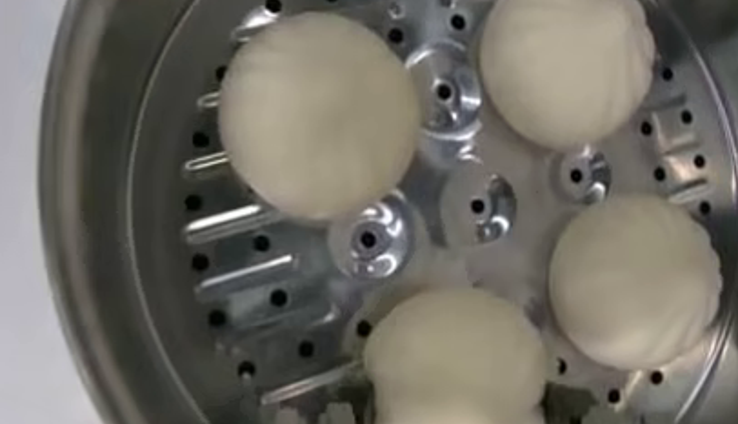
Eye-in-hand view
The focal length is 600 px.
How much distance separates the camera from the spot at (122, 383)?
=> About 0.172 metres from the camera.
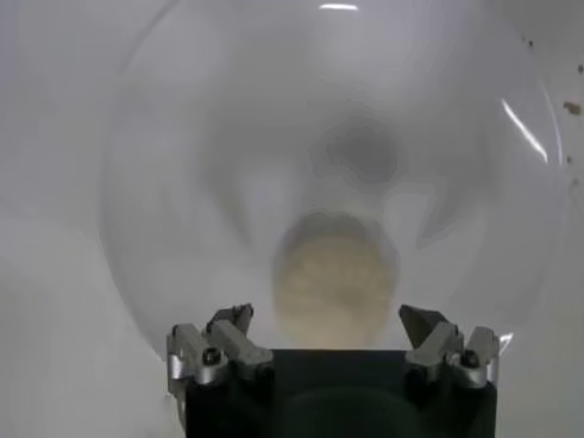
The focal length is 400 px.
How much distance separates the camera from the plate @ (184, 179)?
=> About 0.274 metres from the camera.
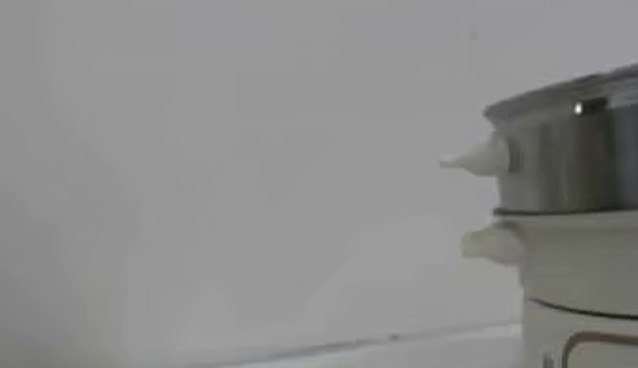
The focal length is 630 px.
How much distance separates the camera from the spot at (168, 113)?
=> About 0.724 metres from the camera.
